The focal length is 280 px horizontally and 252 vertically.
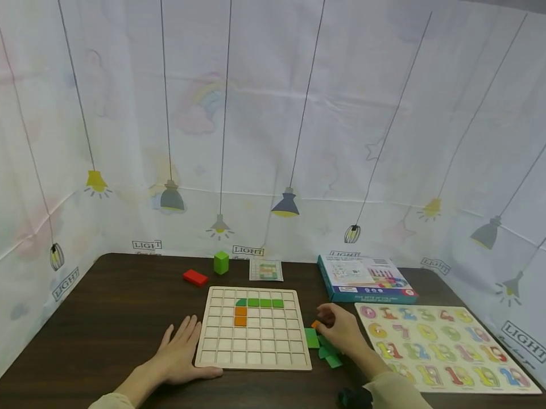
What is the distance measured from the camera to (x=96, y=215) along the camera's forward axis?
0.755 meters

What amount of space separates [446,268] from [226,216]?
26.02 inches

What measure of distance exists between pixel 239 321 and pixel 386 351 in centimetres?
31.6

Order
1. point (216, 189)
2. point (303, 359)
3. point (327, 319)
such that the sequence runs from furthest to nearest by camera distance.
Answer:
point (216, 189), point (327, 319), point (303, 359)

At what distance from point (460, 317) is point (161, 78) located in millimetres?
923

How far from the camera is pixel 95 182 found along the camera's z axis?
703 millimetres

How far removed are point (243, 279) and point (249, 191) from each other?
0.272 meters

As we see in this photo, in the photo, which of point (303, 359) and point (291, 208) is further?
point (291, 208)

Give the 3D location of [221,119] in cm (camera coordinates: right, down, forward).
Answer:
(-11.5, -21.2, 62.1)

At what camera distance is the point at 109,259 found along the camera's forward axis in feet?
2.653

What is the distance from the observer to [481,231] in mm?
740

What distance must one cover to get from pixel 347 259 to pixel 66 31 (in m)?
0.887

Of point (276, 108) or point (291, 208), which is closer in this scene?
point (276, 108)

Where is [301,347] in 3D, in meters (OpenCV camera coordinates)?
(0.058, 0.327, 0.578)

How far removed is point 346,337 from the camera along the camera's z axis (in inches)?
21.45

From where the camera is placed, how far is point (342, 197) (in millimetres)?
732

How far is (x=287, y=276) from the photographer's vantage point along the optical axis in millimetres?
794

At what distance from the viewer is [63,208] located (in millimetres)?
607

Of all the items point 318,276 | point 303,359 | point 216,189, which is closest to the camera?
point 303,359

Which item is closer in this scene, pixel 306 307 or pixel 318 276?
pixel 306 307

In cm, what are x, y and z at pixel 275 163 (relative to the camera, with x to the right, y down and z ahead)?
(0.5, -11.0, 67.3)

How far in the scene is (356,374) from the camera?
0.525 metres

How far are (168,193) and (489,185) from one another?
2.692ft
